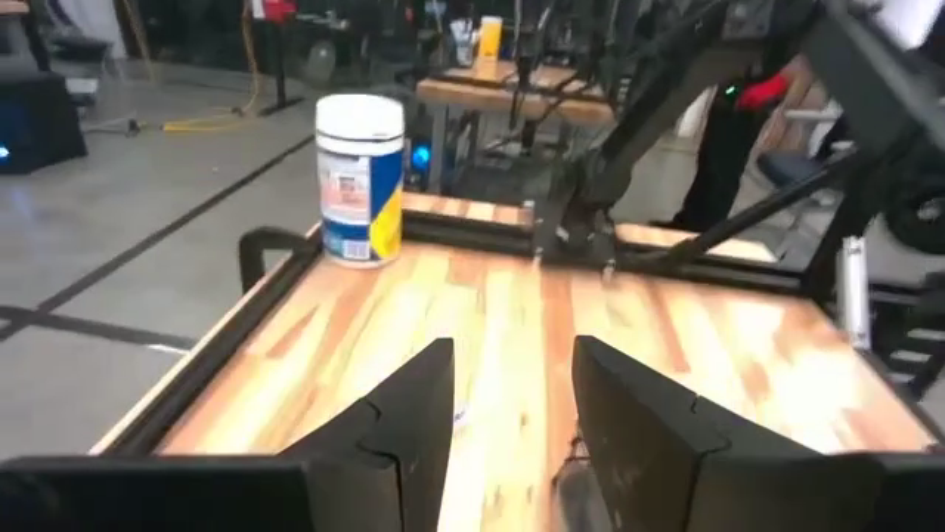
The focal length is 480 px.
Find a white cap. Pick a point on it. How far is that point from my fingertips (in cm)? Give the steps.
Where the fingertips would meet: at (519, 354), depth ≈ 11.0 cm
White cap: at (356, 117), depth ≈ 57.1 cm
Ahead = object depth − fingertip depth = 57.1 − 11.0 = 46.1 cm
Right of the fingertips ≈ -15.3 cm
Down from the fingertips ≈ -20.2 cm
Straight-line distance = √(ahead² + right² + down²) = √(46.1² + (-15.3)² + (-20.2)²) = 52.6 cm
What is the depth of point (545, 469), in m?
0.41
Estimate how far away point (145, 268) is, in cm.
209.4
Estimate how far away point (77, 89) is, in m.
3.55
